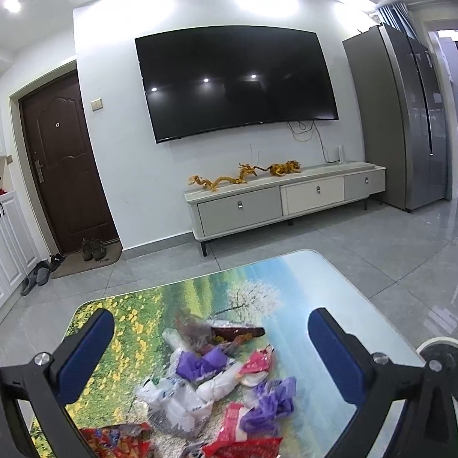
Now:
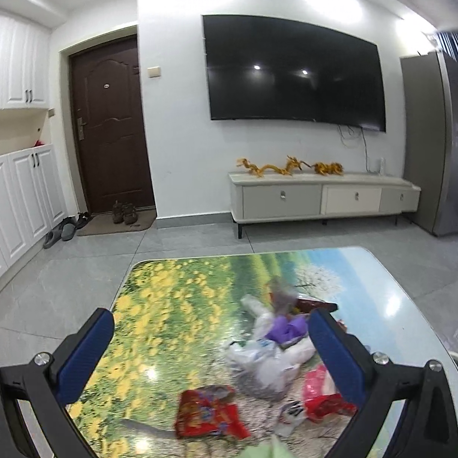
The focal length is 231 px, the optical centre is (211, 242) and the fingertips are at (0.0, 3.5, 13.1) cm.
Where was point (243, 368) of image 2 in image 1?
[150, 407]
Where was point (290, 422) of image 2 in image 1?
out of view
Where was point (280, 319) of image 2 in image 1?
[186, 355]
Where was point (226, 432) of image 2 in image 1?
out of view
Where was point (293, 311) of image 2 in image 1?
[215, 341]
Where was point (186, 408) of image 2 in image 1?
[92, 444]
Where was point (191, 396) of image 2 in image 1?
[91, 434]
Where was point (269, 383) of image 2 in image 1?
[176, 424]
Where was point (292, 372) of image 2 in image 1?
[201, 411]
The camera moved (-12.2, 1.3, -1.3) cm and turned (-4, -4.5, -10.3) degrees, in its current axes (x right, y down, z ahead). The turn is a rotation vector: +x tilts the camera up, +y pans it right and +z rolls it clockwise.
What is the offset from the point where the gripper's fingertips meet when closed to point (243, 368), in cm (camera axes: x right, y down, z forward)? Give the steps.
Same point in image 1: (150, 407)
Lens distortion: too large to triangulate
Depth by eye ≈ 24.1 cm
Right of the camera ≈ 3.7 cm
Down from the camera ≈ 14.8 cm
From the fingertips = (right, down, depth) - fingertips = (3.7, 14.8, 24.1) - (0.0, 3.5, 13.1) = (3.7, 11.3, 11.0) cm
Between the fingers? no
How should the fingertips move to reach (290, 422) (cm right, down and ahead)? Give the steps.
Same point in image 1: out of view, so can't triangulate
Depth by eye ≈ 18.2 cm
Right of the camera ≈ 8.6 cm
Down from the camera ≈ 19.6 cm
From the fingertips = (right, down, depth) - fingertips = (8.6, 19.6, 18.2) - (0.0, 3.5, 13.1) = (8.6, 16.1, 5.1) cm
Between the fingers? no
